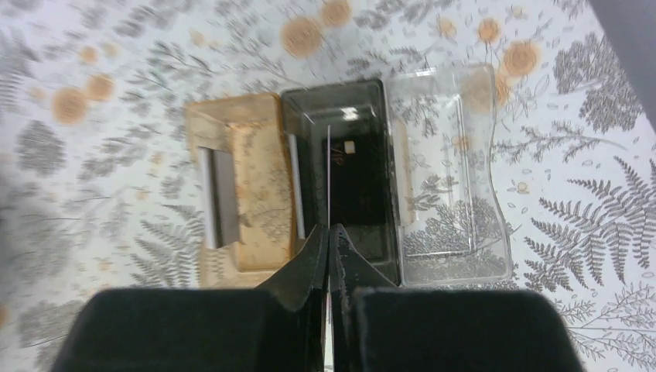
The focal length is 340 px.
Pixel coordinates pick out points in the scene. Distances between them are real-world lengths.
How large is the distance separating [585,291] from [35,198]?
561 mm

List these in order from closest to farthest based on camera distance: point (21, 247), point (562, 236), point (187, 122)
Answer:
1. point (562, 236)
2. point (187, 122)
3. point (21, 247)

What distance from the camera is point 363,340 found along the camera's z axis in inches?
1.26

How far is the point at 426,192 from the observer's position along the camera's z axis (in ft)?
1.023

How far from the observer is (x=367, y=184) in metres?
0.315

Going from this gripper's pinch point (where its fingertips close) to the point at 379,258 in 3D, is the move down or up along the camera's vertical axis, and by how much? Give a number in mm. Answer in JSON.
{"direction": "down", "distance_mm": 46}

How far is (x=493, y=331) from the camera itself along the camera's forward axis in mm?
30

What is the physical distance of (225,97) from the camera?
1.097ft

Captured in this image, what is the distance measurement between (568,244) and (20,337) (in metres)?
0.572

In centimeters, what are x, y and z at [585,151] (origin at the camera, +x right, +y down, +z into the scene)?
(22.7, -3.4, 29.5)

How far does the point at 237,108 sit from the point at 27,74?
9.88 inches

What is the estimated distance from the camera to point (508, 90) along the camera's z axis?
30.2 centimetres

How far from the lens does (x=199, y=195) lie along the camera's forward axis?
339 mm

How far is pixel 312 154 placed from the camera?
1.052ft

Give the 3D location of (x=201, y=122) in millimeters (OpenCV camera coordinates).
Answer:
(-131, -69, 338)

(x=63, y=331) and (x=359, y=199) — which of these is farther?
(x=63, y=331)

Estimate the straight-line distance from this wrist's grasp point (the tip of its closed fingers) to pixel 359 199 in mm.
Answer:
169

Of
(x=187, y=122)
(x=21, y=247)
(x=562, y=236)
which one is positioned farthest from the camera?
(x=21, y=247)

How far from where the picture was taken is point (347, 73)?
32.0 cm

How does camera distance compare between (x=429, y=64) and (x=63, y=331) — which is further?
(x=63, y=331)

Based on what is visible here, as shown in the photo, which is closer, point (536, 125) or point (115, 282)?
point (536, 125)

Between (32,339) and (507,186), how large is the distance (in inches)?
20.46

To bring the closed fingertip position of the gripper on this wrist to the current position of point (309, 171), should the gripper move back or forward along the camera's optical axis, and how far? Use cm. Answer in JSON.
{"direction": "forward", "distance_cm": 16.5}

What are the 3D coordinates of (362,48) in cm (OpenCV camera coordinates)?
(3.0, -13.5, 31.8)

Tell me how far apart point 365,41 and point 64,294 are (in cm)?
41.3

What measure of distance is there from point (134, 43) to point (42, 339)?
1.102 ft

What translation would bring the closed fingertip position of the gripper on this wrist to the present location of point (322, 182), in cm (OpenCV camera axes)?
(-0.8, -2.5, 17.0)
